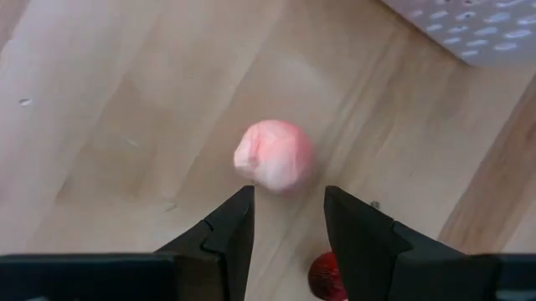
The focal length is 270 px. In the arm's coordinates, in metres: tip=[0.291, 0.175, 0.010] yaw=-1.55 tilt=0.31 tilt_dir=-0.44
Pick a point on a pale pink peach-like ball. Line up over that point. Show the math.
Pale pink peach-like ball: at (274, 156)
Where the gripper would land: (286, 190)
Gap right in the image ≈ -0.007 m
Gap up in the image ≈ 0.016 m
Image right, in the arm's axes = (cos(yaw), sin(yaw)) = (cos(-1.55), sin(-1.55)) = (0.021, -1.000)
Image up, in the arm's axes = (-sin(yaw), cos(yaw)) = (1.000, 0.021)
Move = gap right · image right + gap up · image up = -0.007 · (0.021, -1.000) + 0.016 · (1.000, 0.021) = (0.016, 0.007) m
Goal = tip + move = (0.291, 0.175) + (0.016, 0.007) = (0.307, 0.182) m
Distance to move = √(0.016² + 0.007²) = 0.017 m
Lined up before the move (within 0.02 m)? 0.017 < 0.02, so yes
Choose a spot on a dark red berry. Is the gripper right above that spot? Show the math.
Dark red berry: at (329, 277)
Where the gripper would land: (286, 190)
Gap right in the image ≈ 0.019 m
Gap up in the image ≈ -0.040 m
Image right, in the arm's axes = (cos(yaw), sin(yaw)) = (cos(-1.55), sin(-1.55)) = (0.021, -1.000)
Image up, in the arm's axes = (-sin(yaw), cos(yaw)) = (1.000, 0.021)
Move = gap right · image right + gap up · image up = 0.019 · (0.021, -1.000) + (-0.040) · (1.000, 0.021) = (-0.040, -0.020) m
Goal = tip + move = (0.291, 0.175) + (-0.040, -0.020) = (0.251, 0.155) m
Distance to move = √((-0.040)² + (-0.020)²) = 0.045 m
Lined up (within 0.02 m)? 0.045 ≥ 0.02, so no
